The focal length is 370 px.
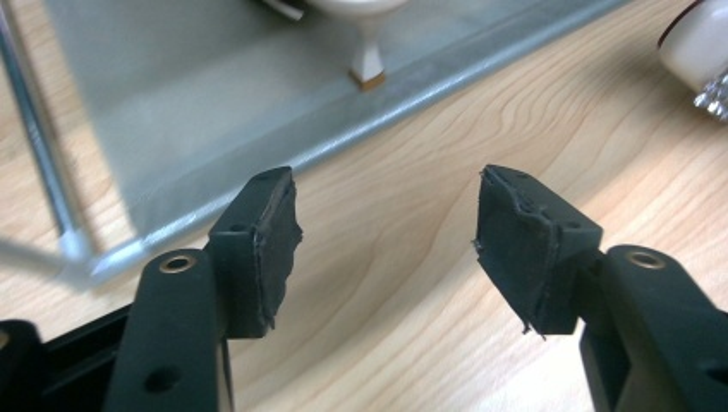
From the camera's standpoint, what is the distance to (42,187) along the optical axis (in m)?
0.189

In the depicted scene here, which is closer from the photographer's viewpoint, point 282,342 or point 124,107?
point 282,342

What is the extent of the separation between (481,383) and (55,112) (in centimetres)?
25.9

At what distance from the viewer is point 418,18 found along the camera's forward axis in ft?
0.748

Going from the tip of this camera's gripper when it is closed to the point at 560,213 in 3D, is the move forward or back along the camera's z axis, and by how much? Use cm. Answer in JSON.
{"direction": "back", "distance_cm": 2.6}

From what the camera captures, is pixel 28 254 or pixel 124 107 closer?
pixel 28 254

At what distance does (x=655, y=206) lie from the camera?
0.190 metres

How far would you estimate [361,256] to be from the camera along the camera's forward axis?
0.180m

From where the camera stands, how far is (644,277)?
0.221ft

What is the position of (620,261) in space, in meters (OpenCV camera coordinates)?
(0.050, 0.011, 0.071)

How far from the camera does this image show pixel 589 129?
205mm

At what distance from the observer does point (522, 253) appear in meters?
0.089

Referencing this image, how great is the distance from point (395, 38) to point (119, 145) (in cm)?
16.6

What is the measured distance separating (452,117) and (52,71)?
230mm

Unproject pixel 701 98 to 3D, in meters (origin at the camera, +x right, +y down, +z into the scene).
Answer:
(0.164, -0.053, 0.181)

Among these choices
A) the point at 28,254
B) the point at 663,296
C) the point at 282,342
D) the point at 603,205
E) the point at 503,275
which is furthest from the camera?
the point at 603,205

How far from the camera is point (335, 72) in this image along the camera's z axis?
0.700 feet

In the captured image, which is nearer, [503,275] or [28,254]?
[503,275]

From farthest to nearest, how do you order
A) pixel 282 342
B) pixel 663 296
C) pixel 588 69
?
pixel 588 69 > pixel 282 342 > pixel 663 296

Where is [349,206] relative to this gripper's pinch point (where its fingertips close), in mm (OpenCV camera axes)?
(-12, 5, 81)

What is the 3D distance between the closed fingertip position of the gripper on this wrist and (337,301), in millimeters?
83

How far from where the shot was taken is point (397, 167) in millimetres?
196

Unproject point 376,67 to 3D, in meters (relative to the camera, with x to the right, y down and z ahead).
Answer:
(0.007, -0.076, 0.204)

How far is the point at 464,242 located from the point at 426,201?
2.8cm

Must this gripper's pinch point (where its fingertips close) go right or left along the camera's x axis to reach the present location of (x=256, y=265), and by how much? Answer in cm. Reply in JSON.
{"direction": "left", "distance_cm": 2.8}

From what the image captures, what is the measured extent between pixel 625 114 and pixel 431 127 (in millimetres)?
111

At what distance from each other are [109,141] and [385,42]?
0.163 metres
